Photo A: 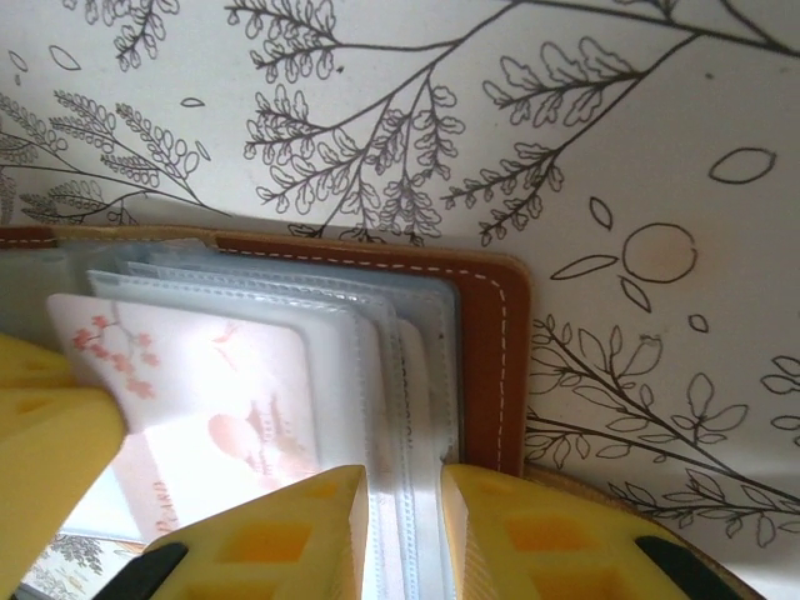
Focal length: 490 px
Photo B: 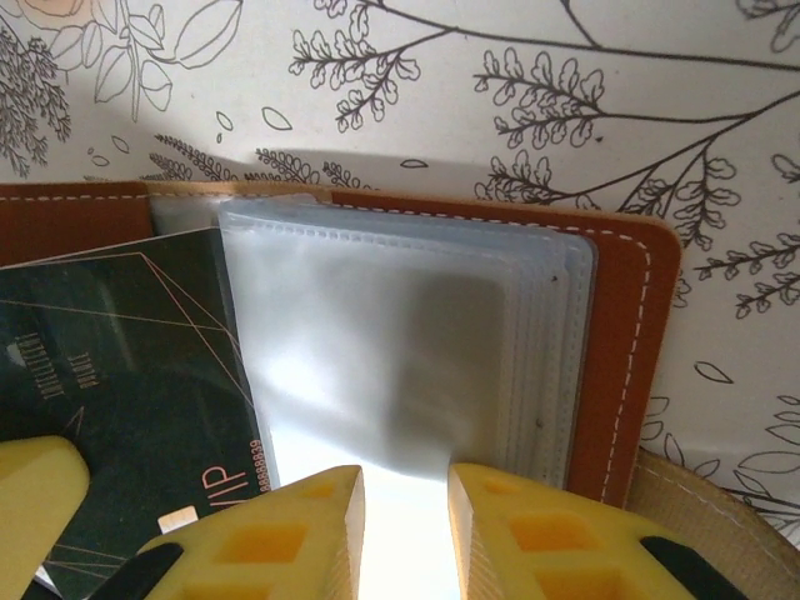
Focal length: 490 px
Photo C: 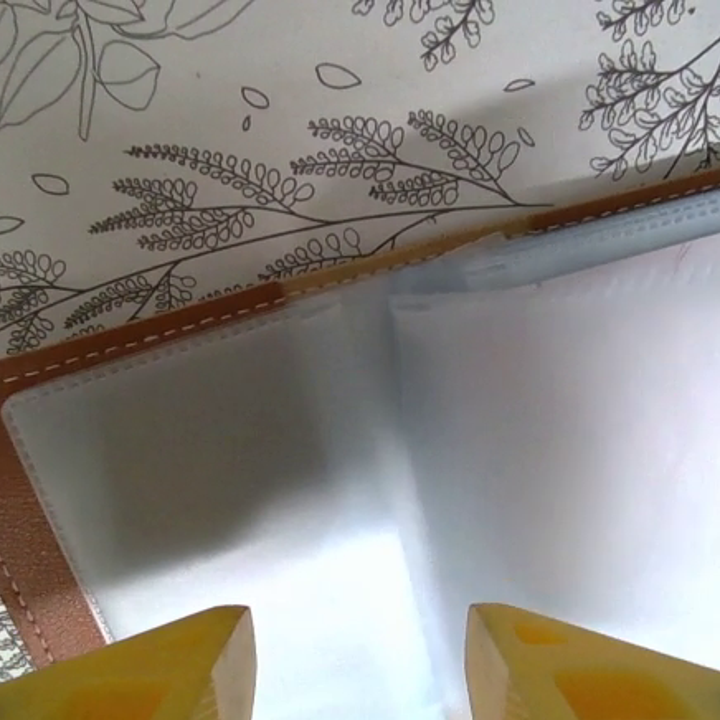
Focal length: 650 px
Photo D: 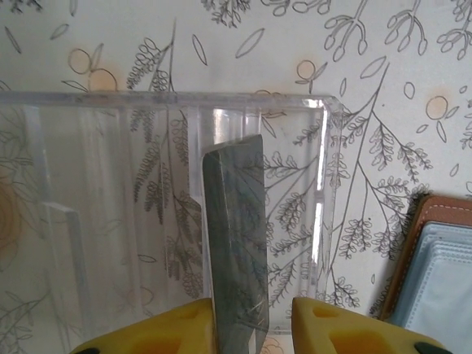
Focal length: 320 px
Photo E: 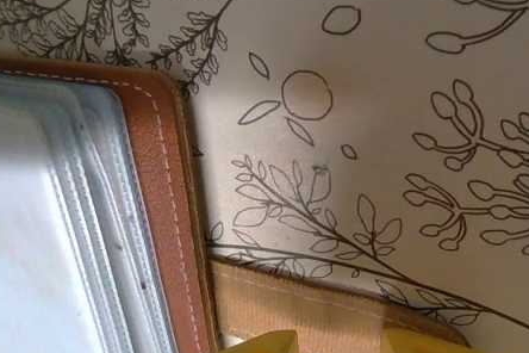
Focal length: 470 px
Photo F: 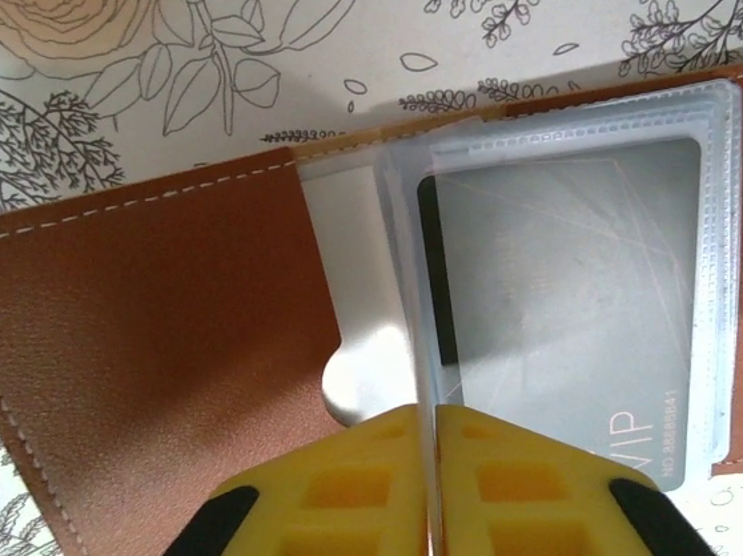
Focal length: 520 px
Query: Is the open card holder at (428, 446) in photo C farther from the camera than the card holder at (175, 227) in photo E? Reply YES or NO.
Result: YES
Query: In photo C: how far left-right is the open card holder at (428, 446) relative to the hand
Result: right: 1.2 cm
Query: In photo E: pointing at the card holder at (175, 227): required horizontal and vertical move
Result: left: 3.3 cm / up: 2.2 cm
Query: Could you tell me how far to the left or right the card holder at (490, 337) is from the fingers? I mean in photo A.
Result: right: 1.3 cm
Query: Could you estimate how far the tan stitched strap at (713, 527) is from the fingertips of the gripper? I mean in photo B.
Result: 5.2 cm
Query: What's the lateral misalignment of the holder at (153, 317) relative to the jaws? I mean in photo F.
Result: left: 5.1 cm
